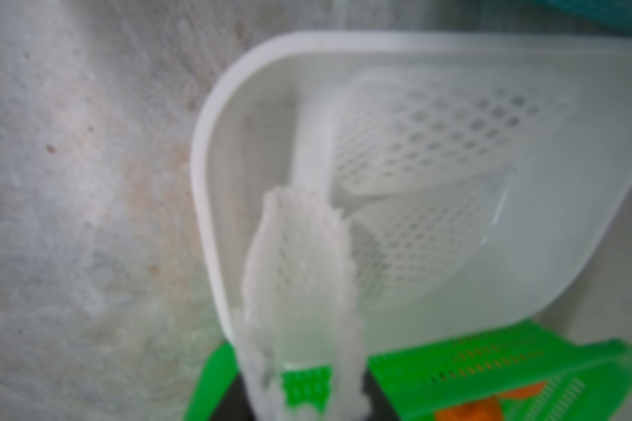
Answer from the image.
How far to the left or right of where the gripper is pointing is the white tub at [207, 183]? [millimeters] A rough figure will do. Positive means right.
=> -40
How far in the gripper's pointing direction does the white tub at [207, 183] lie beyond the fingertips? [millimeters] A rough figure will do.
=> 33
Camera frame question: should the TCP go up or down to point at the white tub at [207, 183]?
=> up
